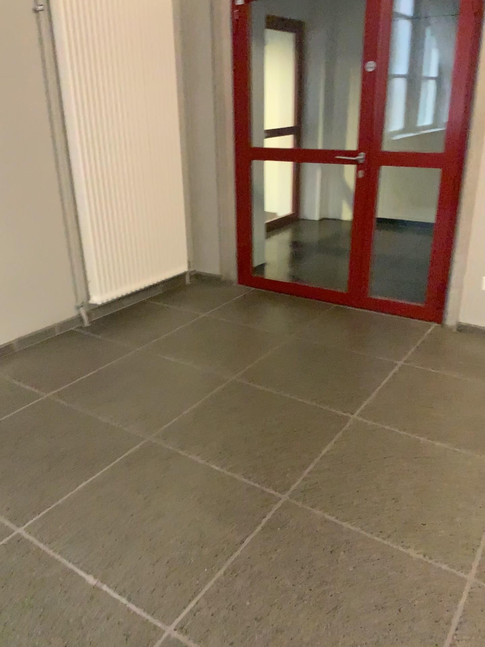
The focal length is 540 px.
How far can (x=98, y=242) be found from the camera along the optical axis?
366 cm

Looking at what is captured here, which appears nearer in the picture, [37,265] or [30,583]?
[30,583]

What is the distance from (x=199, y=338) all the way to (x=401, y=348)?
4.18ft

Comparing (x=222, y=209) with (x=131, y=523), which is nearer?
(x=131, y=523)

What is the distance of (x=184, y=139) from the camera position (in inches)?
164

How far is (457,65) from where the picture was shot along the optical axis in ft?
10.3

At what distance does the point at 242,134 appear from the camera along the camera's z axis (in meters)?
4.04

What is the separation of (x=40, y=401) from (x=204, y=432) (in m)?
0.92

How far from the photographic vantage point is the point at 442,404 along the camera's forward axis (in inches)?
105

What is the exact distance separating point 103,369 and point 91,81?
69.6 inches

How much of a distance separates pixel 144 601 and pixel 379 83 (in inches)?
126

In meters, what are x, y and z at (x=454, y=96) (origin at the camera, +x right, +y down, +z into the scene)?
(1.25, -1.29, 3.16)

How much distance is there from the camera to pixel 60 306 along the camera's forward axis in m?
3.61

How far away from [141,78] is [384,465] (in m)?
2.89

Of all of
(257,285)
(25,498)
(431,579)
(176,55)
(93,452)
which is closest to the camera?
(431,579)

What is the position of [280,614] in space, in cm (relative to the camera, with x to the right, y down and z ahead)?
(12, 90, 162)

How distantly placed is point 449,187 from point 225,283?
193 cm

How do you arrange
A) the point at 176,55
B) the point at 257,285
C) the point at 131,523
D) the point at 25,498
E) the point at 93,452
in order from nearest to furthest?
1. the point at 131,523
2. the point at 25,498
3. the point at 93,452
4. the point at 176,55
5. the point at 257,285

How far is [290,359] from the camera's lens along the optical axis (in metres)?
3.21

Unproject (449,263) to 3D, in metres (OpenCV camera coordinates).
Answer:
(1.34, -0.34, 3.46)

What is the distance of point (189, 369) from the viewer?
3113mm

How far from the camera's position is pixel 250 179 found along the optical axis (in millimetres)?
4277

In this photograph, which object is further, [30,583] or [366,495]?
[366,495]
